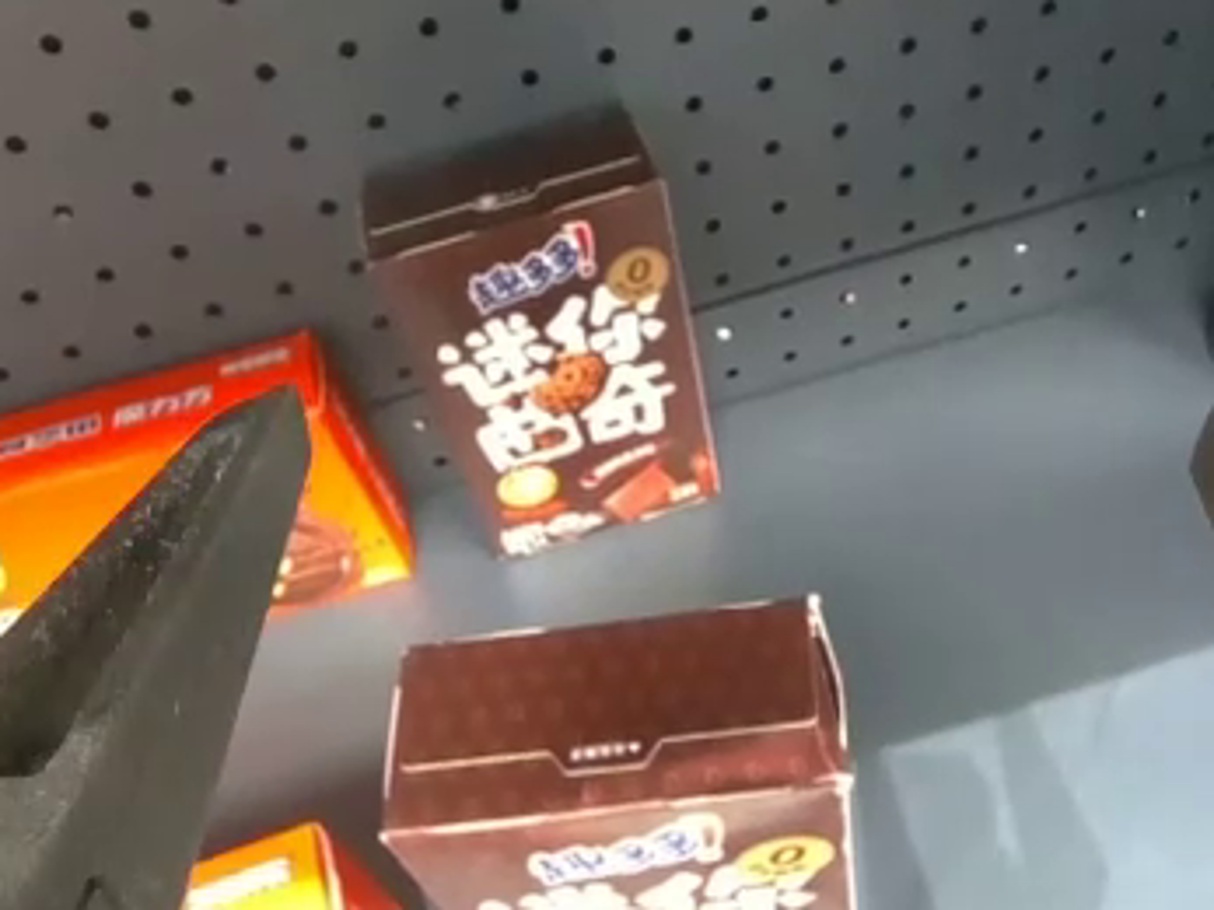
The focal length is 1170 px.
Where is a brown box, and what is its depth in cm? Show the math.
Location: (627, 813)
Edges: (399, 858), (851, 802)
Apparent span = √((851 - 399)² + (858 - 802)²) = 455 px
Physical span ≈ 8.6 cm
Depth = focal length · physical span / apparent span = 1170 · 8.6 / 455 = 22.1 cm
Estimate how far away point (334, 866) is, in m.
0.271
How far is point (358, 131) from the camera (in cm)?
35.7
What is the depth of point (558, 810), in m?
0.213
